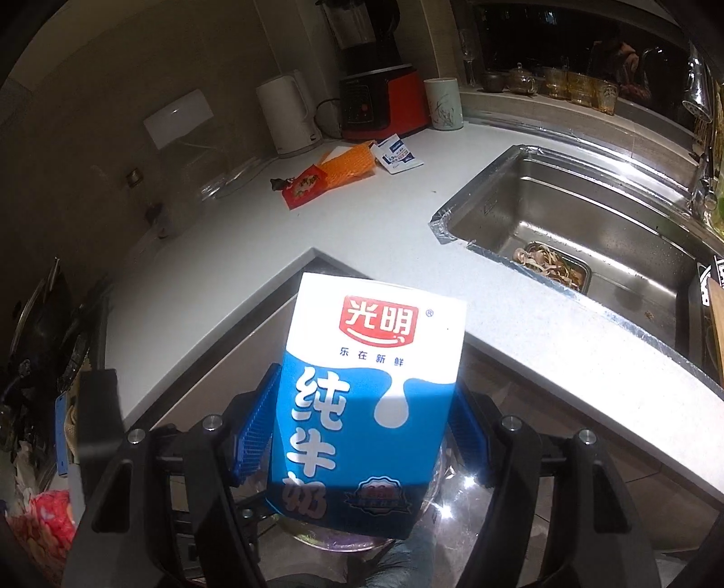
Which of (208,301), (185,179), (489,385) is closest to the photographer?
(489,385)

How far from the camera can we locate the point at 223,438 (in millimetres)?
67

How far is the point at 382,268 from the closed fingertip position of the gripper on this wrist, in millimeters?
191

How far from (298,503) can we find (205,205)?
0.80 metres

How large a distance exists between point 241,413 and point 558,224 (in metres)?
0.68

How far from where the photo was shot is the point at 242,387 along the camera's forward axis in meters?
0.39

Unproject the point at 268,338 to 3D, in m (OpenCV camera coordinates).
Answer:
(-0.137, 0.059, 0.391)

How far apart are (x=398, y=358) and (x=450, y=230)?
307mm

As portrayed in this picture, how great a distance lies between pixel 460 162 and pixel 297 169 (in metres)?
0.39

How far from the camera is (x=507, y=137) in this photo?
49.8 centimetres

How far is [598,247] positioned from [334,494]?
673 millimetres

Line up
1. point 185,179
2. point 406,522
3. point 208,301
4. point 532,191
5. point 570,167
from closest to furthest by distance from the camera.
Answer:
point 406,522, point 208,301, point 570,167, point 532,191, point 185,179

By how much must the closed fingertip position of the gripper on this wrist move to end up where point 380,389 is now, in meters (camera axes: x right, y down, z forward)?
(0.005, -0.007, -0.043)

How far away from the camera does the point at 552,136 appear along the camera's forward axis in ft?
1.49

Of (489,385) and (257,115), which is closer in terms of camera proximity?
(489,385)

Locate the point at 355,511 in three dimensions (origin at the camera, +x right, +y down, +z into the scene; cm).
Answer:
(-0.2, 7.3, 7.4)

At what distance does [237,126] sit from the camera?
0.67m

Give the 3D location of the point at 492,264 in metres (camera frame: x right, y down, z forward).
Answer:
(0.138, -0.034, 0.269)

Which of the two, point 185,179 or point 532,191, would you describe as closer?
point 532,191

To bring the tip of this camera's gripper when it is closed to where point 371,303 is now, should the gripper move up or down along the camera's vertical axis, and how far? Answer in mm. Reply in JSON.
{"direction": "up", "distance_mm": 35}

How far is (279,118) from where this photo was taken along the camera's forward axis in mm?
640

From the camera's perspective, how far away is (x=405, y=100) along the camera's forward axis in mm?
545

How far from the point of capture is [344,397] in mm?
87

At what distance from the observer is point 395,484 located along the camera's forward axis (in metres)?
0.08

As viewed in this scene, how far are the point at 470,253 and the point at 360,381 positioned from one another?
24.5 centimetres

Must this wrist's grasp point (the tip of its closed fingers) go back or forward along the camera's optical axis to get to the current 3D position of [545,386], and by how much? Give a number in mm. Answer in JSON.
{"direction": "forward", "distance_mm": 56}

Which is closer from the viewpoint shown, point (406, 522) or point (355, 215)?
point (406, 522)
